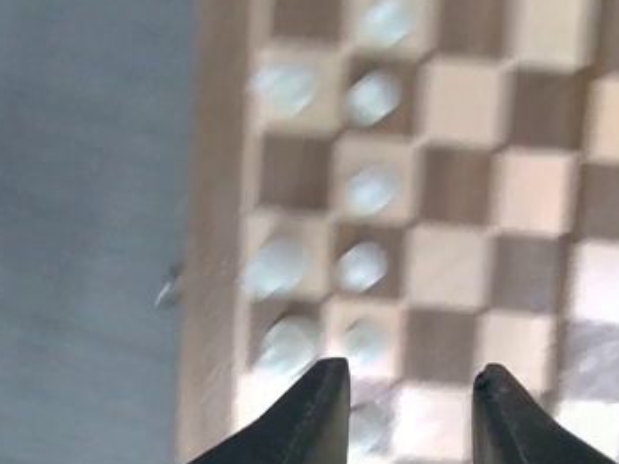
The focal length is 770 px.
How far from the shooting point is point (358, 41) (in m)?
0.288

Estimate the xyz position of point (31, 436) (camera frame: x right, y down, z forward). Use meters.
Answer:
(-0.117, 0.088, 0.342)

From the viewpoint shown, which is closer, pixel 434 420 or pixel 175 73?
pixel 434 420

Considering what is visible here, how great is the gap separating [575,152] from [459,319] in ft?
0.251

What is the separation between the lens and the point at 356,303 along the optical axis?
0.966 ft

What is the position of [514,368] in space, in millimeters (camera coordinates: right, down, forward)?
(80, 53, 288)

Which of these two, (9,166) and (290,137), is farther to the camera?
(9,166)

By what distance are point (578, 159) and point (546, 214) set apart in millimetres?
24

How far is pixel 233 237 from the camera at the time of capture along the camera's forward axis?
0.300 metres

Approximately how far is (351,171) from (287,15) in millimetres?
61

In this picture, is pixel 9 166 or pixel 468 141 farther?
pixel 9 166

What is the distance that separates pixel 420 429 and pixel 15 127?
0.204 metres

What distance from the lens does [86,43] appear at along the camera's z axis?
32.8 centimetres

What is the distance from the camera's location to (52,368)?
0.339 metres

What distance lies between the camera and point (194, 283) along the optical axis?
0.996 feet

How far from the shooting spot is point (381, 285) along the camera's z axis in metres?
0.292

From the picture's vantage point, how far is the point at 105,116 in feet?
1.079

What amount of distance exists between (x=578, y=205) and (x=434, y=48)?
79 millimetres

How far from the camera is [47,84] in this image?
331 millimetres

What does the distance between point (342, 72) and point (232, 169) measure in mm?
55

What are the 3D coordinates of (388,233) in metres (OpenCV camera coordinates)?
(0.031, 0.001, 0.291)
